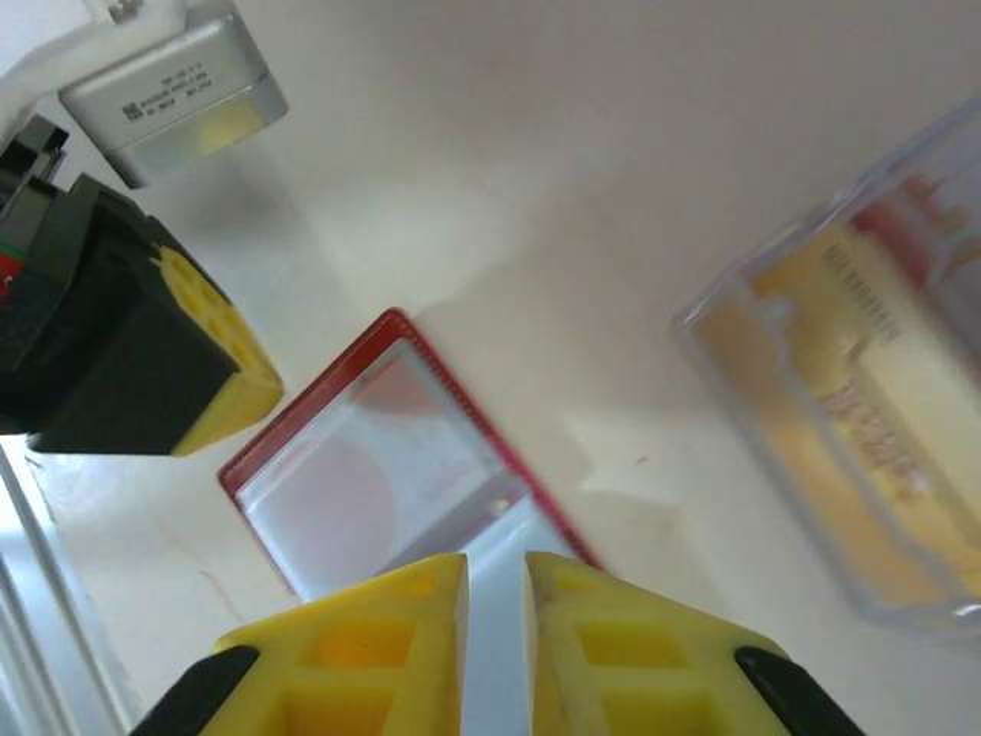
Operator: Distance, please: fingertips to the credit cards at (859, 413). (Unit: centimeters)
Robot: About 10.6 cm
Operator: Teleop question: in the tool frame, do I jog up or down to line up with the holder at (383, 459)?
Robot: Down
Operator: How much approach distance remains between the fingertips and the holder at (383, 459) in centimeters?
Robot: About 10.7 cm
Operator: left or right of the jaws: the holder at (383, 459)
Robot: Left
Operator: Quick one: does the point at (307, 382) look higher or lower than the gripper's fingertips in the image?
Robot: Higher
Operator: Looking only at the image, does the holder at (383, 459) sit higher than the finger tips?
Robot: Yes
